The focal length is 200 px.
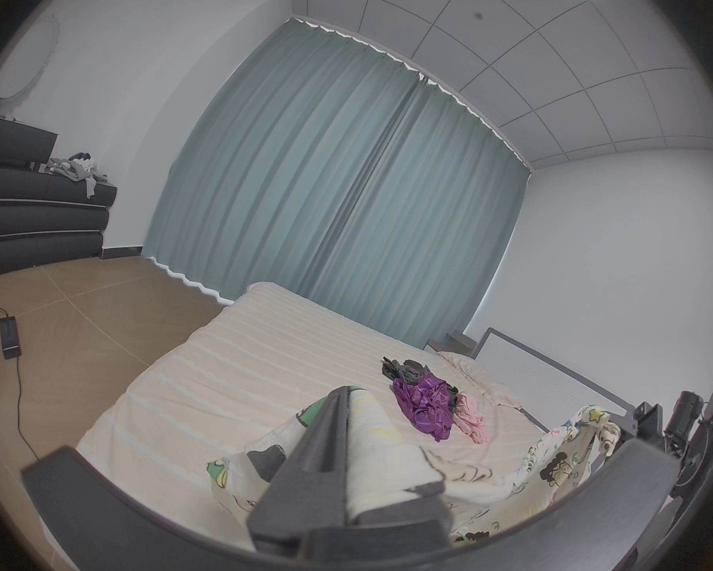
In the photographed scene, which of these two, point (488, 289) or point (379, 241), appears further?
point (488, 289)

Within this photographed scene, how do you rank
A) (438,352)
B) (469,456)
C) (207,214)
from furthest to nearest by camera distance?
(438,352) > (207,214) > (469,456)

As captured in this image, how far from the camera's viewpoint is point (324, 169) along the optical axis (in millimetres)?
1514

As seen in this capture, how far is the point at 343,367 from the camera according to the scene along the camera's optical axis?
744 millimetres

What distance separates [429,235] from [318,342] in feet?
4.720

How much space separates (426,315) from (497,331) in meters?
0.715

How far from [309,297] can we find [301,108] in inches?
64.28

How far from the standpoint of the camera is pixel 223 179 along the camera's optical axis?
54.19 inches

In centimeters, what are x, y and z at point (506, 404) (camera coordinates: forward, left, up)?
(111.3, -105.8, -82.5)

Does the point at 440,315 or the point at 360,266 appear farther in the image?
the point at 440,315

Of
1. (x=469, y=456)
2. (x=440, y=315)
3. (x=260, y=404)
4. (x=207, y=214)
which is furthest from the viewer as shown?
(x=440, y=315)

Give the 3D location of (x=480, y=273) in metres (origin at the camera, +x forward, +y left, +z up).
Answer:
(1.996, -1.325, 0.132)

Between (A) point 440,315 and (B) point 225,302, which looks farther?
(A) point 440,315

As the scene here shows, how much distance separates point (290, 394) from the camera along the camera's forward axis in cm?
46.2

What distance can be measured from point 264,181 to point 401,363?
5.420 feet

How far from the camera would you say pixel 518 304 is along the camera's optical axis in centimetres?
161.3

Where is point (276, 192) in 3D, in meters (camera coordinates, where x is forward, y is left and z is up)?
(1.485, 0.639, 0.748)

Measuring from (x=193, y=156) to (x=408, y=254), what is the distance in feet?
6.872

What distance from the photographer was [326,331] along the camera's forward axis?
3.327 feet

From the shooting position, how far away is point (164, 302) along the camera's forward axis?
1053mm

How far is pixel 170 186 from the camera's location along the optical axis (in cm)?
126.4

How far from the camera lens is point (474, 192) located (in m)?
1.798

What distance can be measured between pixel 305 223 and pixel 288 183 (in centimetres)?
35.5
